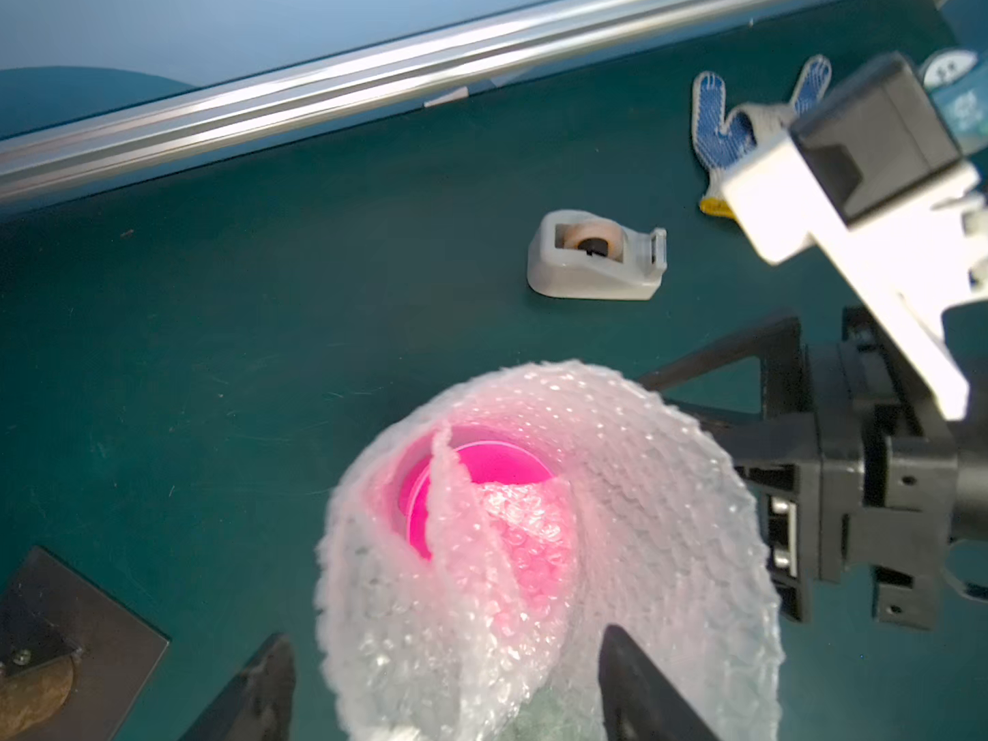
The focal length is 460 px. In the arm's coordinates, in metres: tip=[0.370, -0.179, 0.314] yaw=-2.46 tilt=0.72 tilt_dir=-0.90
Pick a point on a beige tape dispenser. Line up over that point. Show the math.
Beige tape dispenser: at (595, 256)
Where the gripper would land: (445, 509)
Gap right in the image ≈ 0.127 m
Gap up in the image ≈ 0.195 m
Image right, in the arm's axes = (cos(yaw), sin(yaw)) = (cos(-2.46), sin(-2.46)) = (-0.777, -0.630)
Image up, in the arm's axes = (-sin(yaw), cos(yaw)) = (0.630, -0.777)
Move = gap right · image right + gap up · image up = 0.127 · (-0.777, -0.630) + 0.195 · (0.630, -0.777) = (0.024, -0.232) m
Goal = tip + move = (0.370, -0.179) + (0.024, -0.232) = (0.394, -0.411) m
Length of the move = √(0.024² + (-0.232)²) = 0.233 m
Lined up before moving (within 0.02 m)? 0.233 ≥ 0.02, so no
